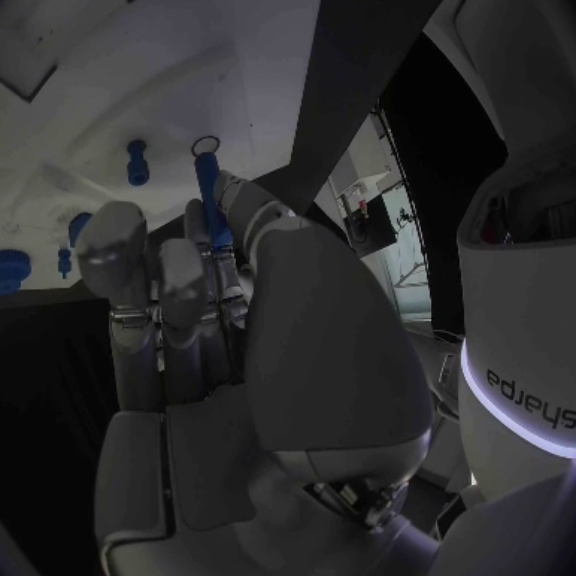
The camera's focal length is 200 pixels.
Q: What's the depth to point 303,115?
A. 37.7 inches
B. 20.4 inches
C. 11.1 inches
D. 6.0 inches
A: D
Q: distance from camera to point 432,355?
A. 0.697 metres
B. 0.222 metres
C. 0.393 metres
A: C
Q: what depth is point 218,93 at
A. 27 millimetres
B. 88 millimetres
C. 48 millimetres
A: B
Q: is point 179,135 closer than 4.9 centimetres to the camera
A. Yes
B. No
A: B
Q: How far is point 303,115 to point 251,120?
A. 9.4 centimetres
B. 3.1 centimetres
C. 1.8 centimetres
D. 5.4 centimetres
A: D
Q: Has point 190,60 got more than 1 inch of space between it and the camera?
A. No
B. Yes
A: B
